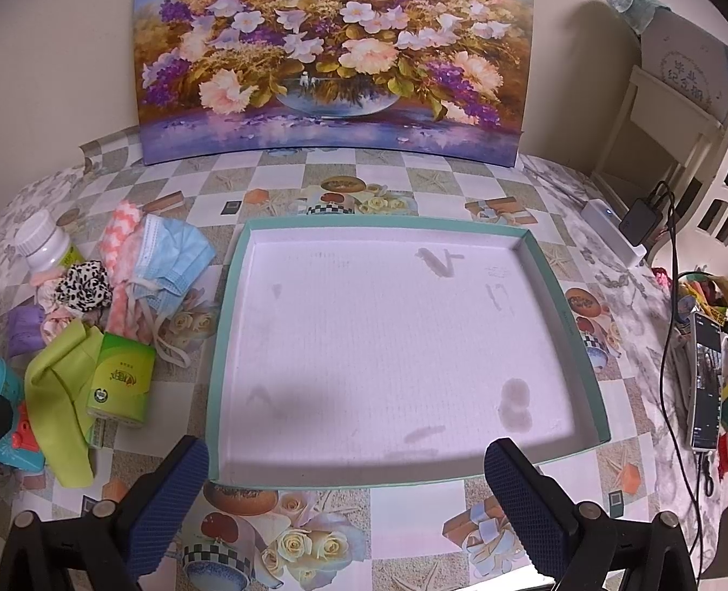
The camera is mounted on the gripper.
Looking through the camera, the spot at (484,347) is about 0.264 meters away.
The spot at (173,395) appears at a camera distance of 0.218 meters.
The spot at (304,456) sits 0.200 meters from the camera.
